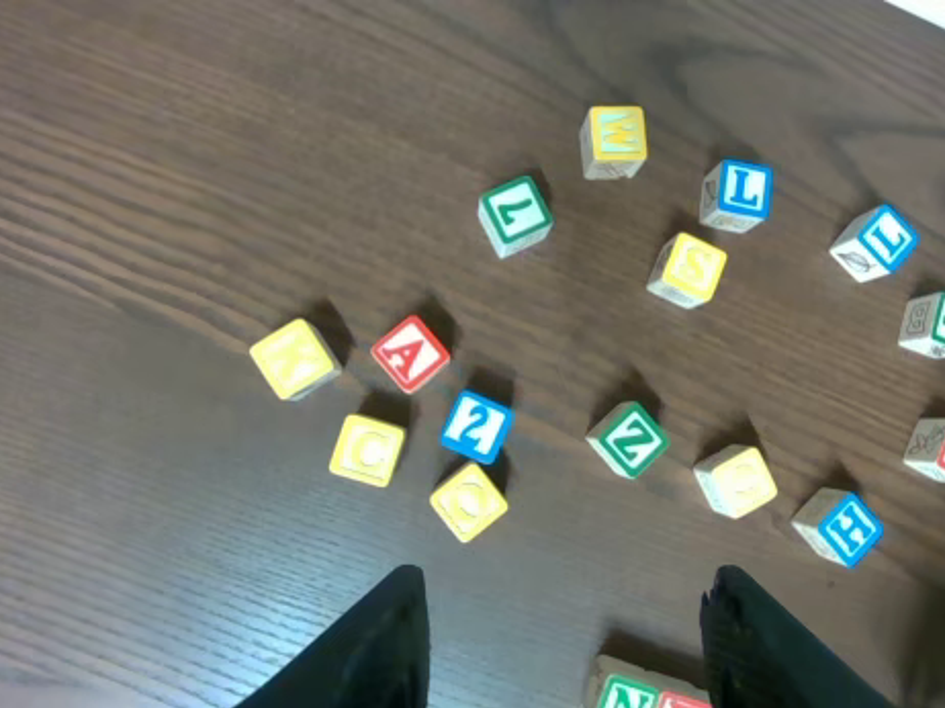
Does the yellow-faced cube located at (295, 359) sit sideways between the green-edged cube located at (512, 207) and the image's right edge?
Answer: no
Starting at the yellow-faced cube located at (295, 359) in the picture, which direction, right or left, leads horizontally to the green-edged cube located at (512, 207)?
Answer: right
